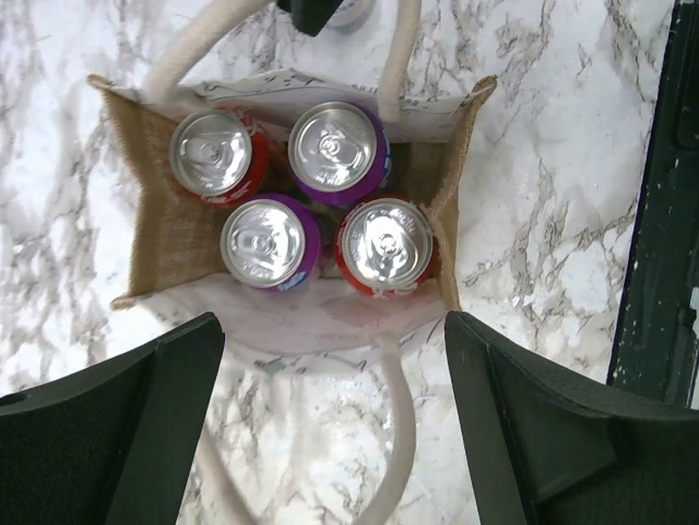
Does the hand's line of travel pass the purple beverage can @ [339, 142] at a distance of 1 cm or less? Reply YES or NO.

NO.

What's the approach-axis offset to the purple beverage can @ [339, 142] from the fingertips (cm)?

14.3 cm.

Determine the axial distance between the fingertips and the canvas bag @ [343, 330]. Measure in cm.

7.2 cm.

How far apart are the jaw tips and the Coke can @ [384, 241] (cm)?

11.7 cm.

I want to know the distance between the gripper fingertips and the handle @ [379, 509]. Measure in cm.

7.7 cm.

